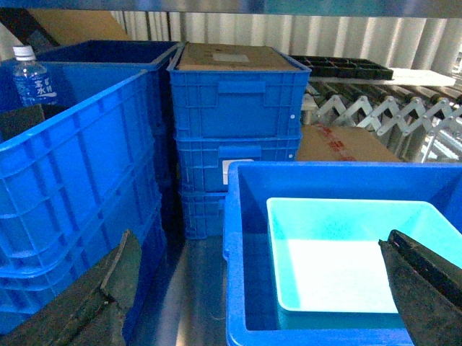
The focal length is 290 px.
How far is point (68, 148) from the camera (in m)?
0.37
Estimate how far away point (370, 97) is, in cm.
118.7
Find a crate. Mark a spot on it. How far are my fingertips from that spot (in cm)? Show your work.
Where the fingertips would meet: pixel (262, 244), depth ~ 10.0 cm
Crate: pixel (217, 104), depth ~ 65.8 cm
Forward = object depth - fingertip depth = 65.8 - 10.0 = 55.8 cm
Right of the fingertips ~ -5.2 cm
Down from the fingertips ~ -19.2 cm
Total distance = sqrt(forward**2 + right**2 + down**2) = sqrt(55.8**2 + (-5.2)**2 + (-19.2)**2) = 59.2 cm
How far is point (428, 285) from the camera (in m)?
0.08
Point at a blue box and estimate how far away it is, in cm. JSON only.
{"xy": [203, 208], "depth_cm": 79.4}
